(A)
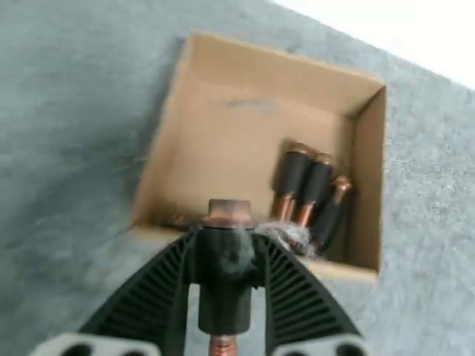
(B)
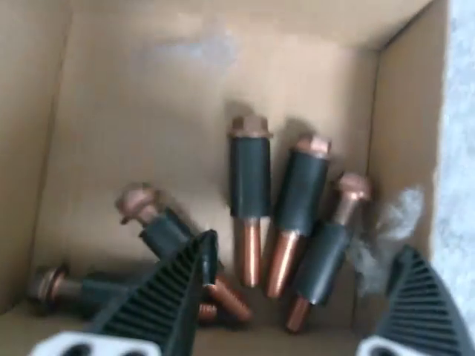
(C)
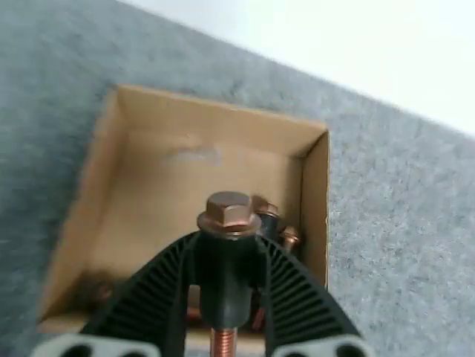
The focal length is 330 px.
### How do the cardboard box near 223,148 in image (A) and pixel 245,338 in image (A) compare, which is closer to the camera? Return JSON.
{"value": "pixel 245,338 in image (A)"}

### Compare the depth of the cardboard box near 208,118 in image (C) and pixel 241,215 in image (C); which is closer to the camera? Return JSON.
{"value": "pixel 241,215 in image (C)"}

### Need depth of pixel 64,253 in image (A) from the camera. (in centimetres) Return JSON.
{"value_cm": 22.9}

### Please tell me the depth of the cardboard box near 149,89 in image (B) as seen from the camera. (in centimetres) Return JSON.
{"value_cm": 15.3}

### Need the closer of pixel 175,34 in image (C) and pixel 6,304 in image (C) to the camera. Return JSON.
{"value": "pixel 6,304 in image (C)"}

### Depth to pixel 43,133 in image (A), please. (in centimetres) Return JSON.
{"value_cm": 25.8}

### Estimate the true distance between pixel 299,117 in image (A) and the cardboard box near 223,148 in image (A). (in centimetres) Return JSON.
{"value_cm": 7.6}

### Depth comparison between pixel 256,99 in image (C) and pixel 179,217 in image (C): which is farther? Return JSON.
{"value": "pixel 256,99 in image (C)"}

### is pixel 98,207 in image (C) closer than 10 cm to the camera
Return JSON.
{"value": false}

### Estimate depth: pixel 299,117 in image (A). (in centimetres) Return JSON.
{"value_cm": 30.0}

